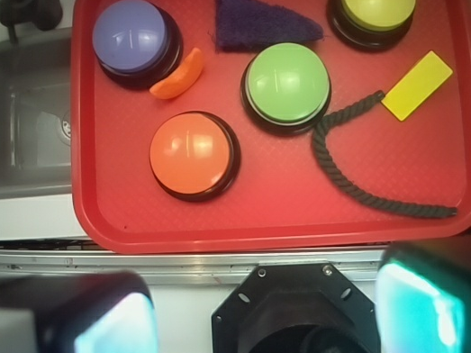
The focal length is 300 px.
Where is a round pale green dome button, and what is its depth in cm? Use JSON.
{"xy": [285, 83], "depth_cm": 26.2}
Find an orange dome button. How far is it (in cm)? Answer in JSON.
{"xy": [192, 151], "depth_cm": 26.2}
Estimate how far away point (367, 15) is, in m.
0.262
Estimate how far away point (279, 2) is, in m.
0.295
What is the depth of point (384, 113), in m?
0.296
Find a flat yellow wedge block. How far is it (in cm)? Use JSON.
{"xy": [418, 85], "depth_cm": 28.2}
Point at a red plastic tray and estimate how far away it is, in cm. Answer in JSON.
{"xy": [267, 224], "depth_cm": 29.9}
